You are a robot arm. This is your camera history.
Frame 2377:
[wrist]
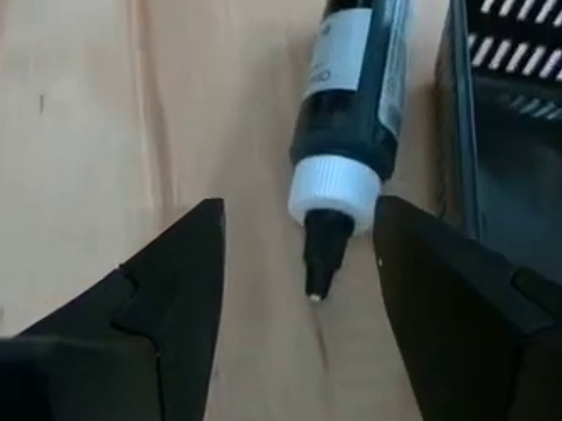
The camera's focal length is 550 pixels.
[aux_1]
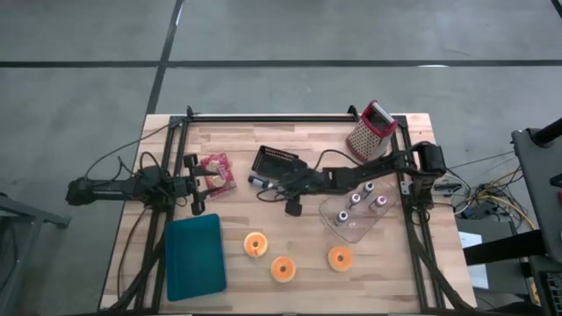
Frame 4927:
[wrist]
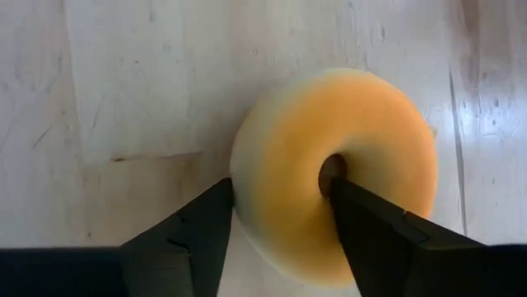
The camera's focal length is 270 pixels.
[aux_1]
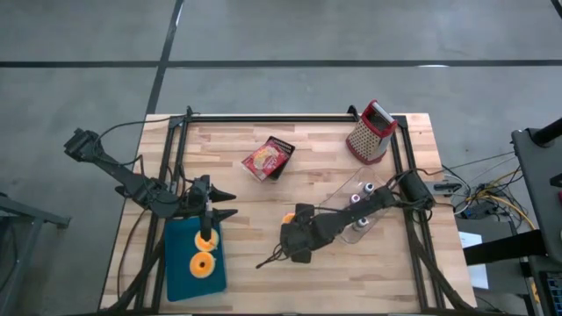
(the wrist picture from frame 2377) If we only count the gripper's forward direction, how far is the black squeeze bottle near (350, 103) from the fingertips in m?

around 0.070m

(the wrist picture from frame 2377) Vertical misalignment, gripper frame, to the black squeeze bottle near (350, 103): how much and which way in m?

0.005m up

